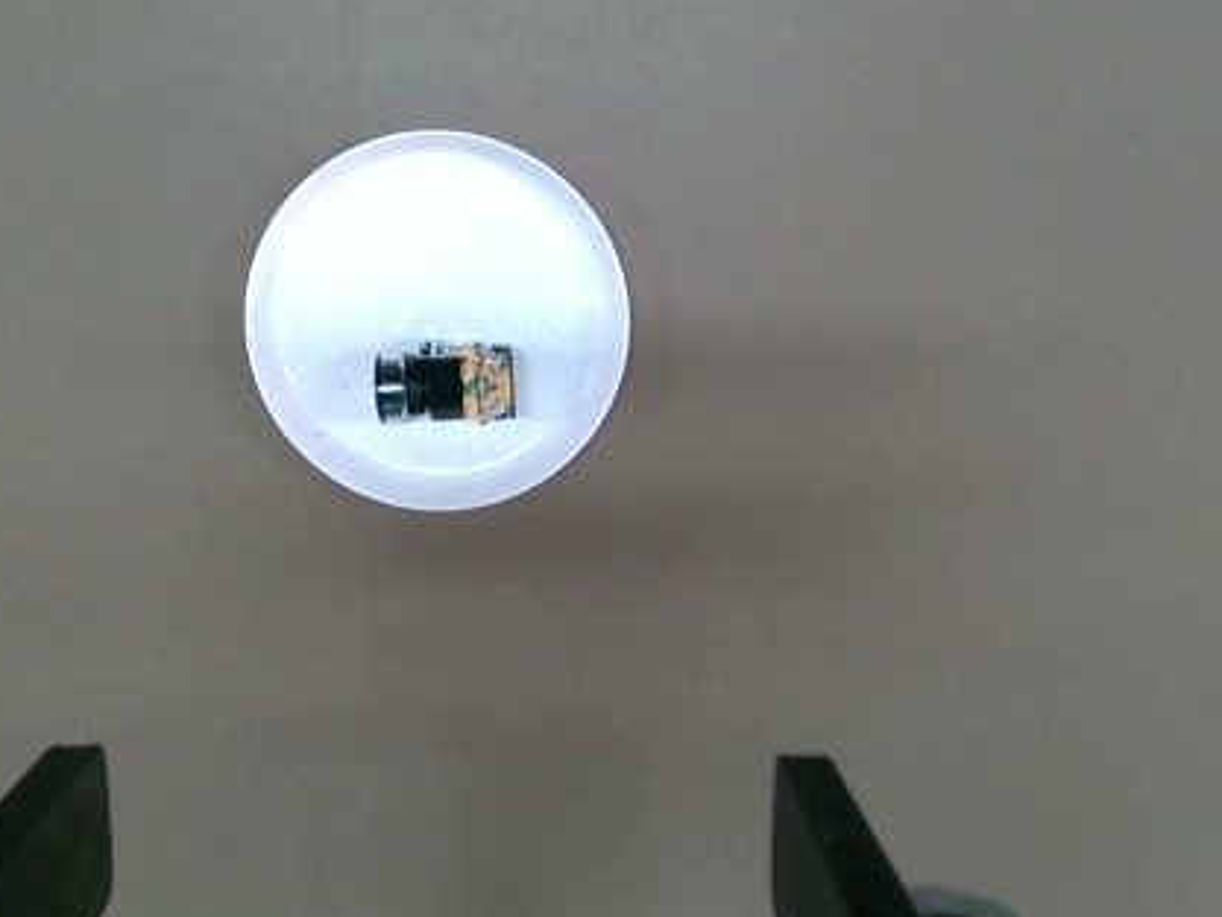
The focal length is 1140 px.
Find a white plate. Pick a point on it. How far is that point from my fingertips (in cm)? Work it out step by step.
Where the fingertips would meet: pixel (451, 784), depth ≈ 16.4 cm
White plate: pixel (423, 235), depth ≈ 55.5 cm
Ahead = object depth - fingertip depth = 55.5 - 16.4 = 39.1 cm
Right of the fingertips ≈ -3.9 cm
Down from the fingertips ≈ -12.6 cm
Distance = √(ahead² + right² + down²) = √(39.1² + (-3.9)² + (-12.6)²) = 41.3 cm
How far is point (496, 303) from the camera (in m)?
0.561
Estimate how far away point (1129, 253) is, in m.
0.551
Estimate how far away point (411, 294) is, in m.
0.561
